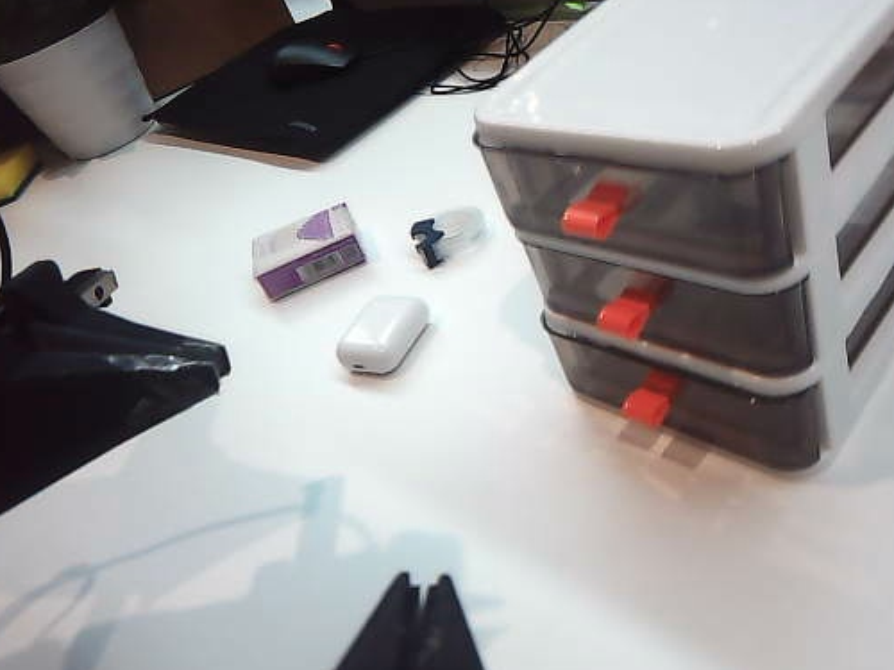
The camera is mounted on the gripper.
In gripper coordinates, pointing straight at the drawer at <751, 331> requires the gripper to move down.
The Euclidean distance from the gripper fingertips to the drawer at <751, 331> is 0.222 m.
